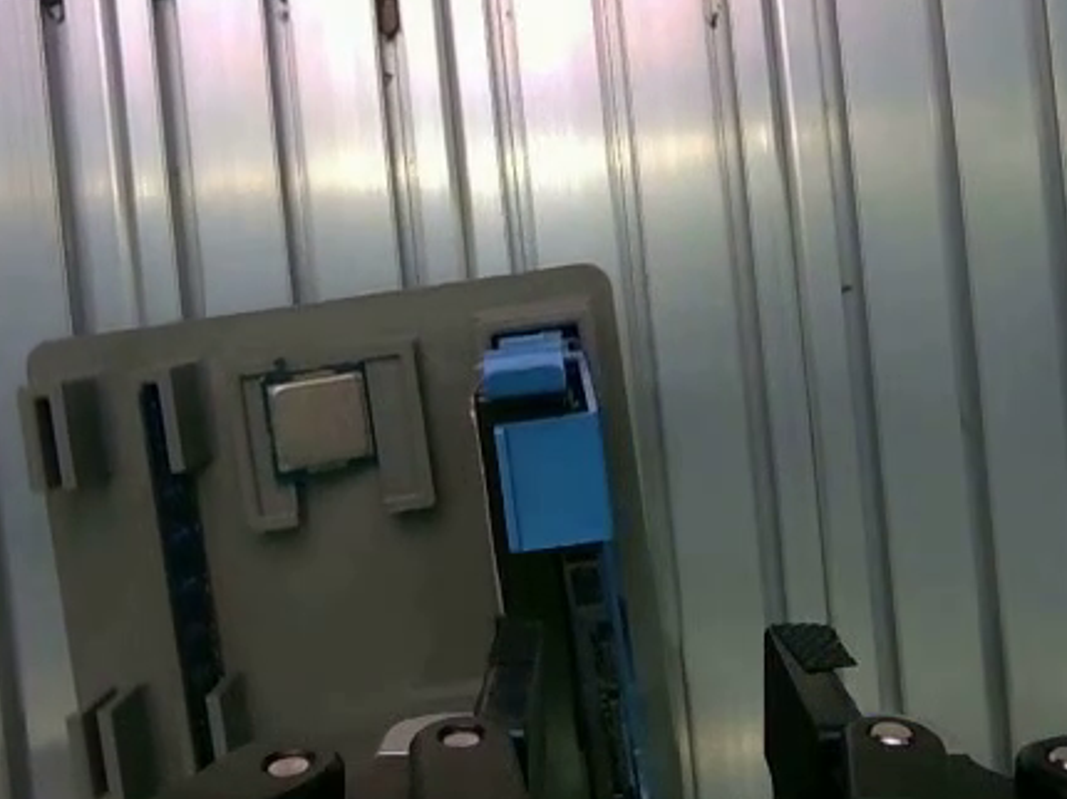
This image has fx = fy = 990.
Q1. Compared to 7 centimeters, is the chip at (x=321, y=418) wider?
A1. no

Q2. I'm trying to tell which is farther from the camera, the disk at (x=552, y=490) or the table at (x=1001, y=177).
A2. the table

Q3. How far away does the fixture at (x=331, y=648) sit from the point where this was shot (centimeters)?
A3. 34.8 centimeters

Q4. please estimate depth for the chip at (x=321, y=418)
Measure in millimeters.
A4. 338 millimeters

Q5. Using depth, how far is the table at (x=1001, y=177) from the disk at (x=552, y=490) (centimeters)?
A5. 24.6 centimeters

